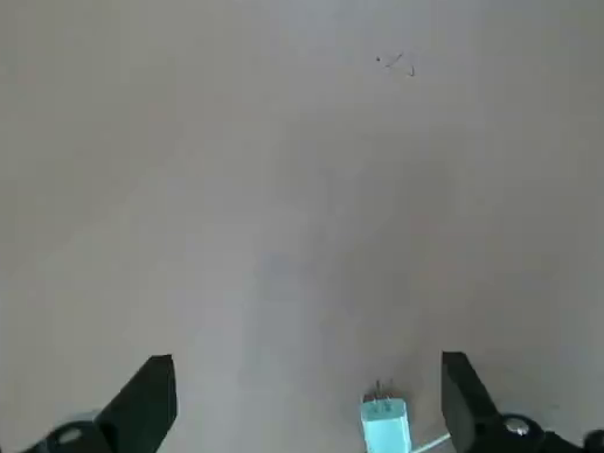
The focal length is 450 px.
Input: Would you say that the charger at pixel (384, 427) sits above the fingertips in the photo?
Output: No.
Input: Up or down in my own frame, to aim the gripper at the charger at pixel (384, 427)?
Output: It's down in the gripper's frame.
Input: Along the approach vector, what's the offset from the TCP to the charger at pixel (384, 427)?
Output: About 23.4cm, forward only.
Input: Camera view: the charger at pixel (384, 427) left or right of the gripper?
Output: Hmm, right.
